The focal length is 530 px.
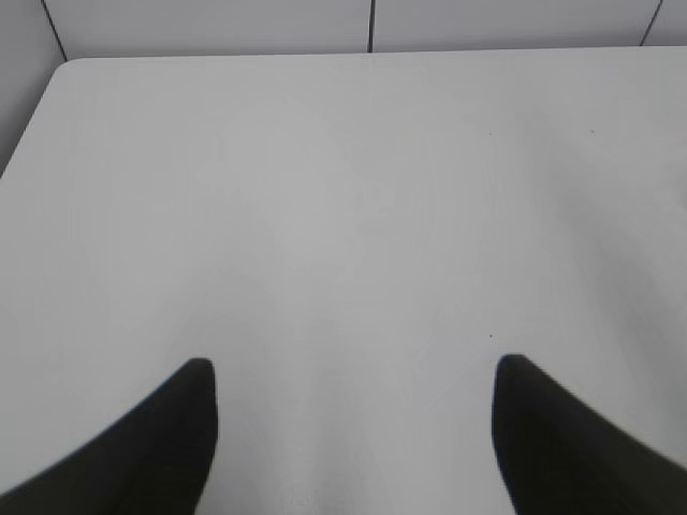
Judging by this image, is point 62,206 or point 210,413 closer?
point 210,413

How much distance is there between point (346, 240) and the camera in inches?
16.48

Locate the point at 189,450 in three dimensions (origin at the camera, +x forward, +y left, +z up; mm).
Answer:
(101, 30, -39)

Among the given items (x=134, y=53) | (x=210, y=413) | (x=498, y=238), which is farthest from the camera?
(x=134, y=53)

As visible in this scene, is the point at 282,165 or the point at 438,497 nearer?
the point at 438,497

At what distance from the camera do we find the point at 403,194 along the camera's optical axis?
0.456 m

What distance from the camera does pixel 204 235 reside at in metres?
0.419

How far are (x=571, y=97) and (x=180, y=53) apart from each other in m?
0.443

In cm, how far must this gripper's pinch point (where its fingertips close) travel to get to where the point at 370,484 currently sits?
20.4

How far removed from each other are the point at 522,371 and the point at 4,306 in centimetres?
38.1

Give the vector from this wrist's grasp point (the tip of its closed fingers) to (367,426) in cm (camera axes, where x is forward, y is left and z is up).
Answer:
(19.8, -1.0, -7.8)

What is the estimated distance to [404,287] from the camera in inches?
15.29

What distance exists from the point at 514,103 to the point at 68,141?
0.442 meters

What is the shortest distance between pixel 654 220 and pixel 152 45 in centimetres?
53.4

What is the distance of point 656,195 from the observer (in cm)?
45.8

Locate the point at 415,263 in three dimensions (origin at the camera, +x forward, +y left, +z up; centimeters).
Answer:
(40.4, -5.3, -1.6)

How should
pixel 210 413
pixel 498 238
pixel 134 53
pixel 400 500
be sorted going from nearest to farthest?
pixel 210 413, pixel 400 500, pixel 498 238, pixel 134 53

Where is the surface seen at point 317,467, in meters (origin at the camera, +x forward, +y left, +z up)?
(0.302, 0.017, -0.128)

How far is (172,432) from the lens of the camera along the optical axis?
9.2 centimetres

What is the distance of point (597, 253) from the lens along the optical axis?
1.356 feet

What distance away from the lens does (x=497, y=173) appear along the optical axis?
0.476 meters

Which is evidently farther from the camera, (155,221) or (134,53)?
(134,53)

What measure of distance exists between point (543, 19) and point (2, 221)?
1.903ft

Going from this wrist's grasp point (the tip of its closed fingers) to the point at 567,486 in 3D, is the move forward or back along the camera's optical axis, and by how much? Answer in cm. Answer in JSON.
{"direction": "back", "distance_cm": 3.4}

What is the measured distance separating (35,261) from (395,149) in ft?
1.028

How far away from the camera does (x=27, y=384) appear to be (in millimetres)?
333

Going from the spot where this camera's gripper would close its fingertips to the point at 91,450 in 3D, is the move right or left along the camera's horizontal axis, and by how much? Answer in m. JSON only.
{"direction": "left", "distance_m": 0.041}
